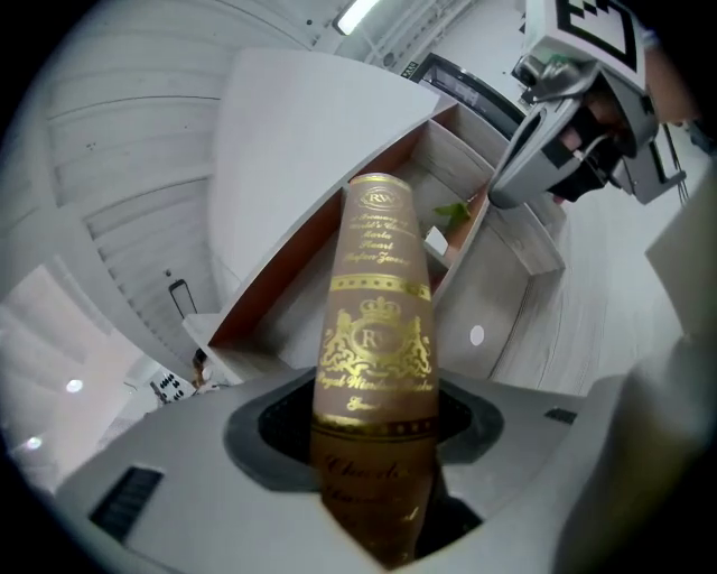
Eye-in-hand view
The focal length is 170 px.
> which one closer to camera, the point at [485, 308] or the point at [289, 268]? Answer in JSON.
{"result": "point at [289, 268]"}
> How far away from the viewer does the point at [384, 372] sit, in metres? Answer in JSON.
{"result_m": 0.063}
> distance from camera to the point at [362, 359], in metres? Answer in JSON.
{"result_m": 0.064}
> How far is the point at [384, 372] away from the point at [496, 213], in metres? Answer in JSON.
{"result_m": 0.530}
